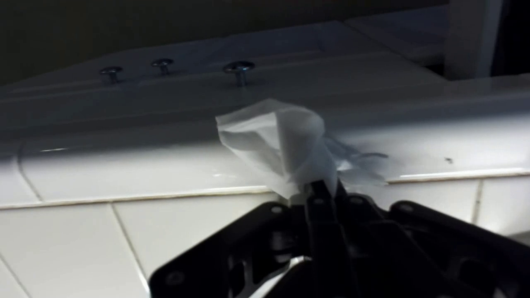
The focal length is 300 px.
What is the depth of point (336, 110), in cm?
16.4
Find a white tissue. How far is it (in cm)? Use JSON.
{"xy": [271, 131], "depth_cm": 15.1}
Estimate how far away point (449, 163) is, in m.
0.161
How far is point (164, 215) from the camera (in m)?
0.198
